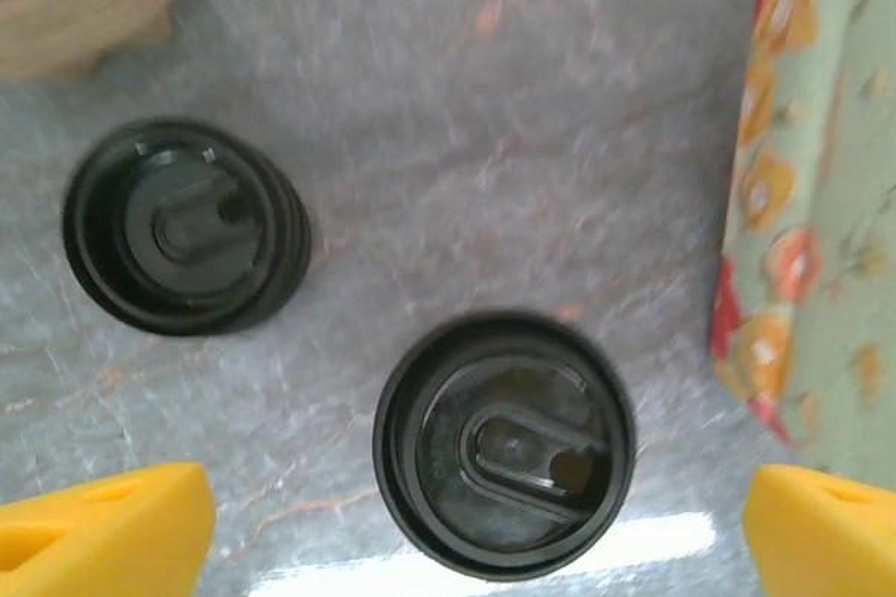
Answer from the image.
> Shove the brown cup carrier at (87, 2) away from the black lid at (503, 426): does it go right or left in this picture?
left
> Facing the camera, which way do I nudge the black lid so it gets nearer the brown cup carrier, my left or right?
right
